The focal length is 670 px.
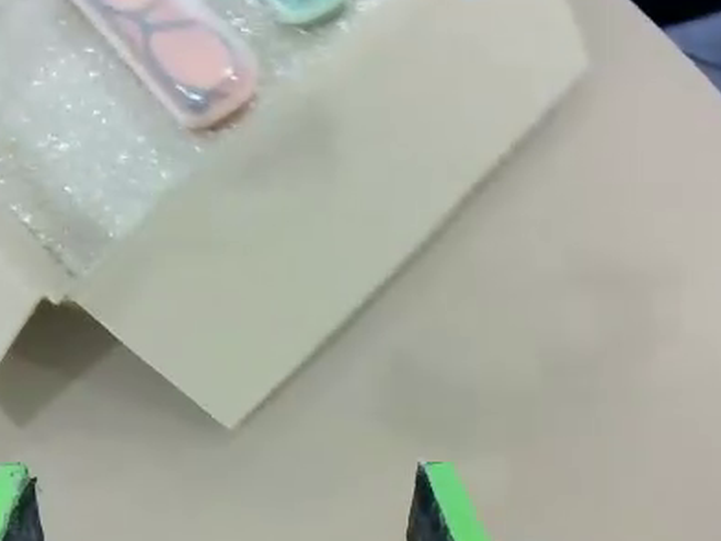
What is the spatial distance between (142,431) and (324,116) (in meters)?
0.21

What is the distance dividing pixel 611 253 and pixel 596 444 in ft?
0.41

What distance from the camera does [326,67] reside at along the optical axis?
31.8 cm

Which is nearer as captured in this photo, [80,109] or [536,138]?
[80,109]

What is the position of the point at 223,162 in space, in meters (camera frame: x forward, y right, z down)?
(0.304, -0.063, -0.051)

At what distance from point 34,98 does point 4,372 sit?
0.586ft

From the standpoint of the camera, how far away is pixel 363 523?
381 millimetres

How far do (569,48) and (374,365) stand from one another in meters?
0.24

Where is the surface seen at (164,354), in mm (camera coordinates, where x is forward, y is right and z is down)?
(323, -98, 42)

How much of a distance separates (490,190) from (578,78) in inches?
4.48

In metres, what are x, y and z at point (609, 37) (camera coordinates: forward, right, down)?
(0.454, 0.188, -0.173)

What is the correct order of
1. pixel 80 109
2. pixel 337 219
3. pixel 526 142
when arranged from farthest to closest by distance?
1. pixel 526 142
2. pixel 80 109
3. pixel 337 219

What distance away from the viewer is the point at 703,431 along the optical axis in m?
0.42

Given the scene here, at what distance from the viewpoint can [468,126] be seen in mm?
382

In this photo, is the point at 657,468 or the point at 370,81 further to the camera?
the point at 657,468

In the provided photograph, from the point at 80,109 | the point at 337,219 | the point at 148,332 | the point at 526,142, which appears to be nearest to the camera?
the point at 148,332

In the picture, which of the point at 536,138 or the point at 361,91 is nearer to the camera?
the point at 361,91

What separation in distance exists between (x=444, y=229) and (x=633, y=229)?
13.7 centimetres

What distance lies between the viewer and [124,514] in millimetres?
364

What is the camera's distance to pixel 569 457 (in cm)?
40.3

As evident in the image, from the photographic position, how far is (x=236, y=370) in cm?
35.1

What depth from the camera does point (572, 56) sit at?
418 mm

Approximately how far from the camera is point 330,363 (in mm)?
393
